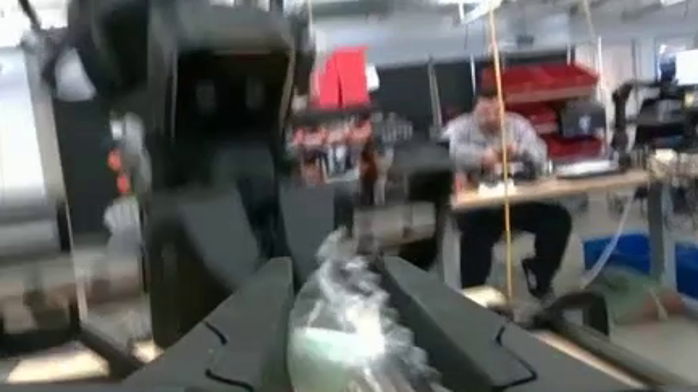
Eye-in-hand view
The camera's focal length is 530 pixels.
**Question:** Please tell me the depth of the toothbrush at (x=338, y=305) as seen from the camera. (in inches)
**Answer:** 3.7 inches

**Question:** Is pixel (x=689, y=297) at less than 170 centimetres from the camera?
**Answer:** nope

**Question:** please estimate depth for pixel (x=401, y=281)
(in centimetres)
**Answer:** 9.4 centimetres

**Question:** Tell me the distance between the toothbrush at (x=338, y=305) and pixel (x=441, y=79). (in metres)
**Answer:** 4.924 metres

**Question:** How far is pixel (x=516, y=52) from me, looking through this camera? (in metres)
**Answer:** 4.932 metres

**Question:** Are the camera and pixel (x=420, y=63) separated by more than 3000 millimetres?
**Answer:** yep

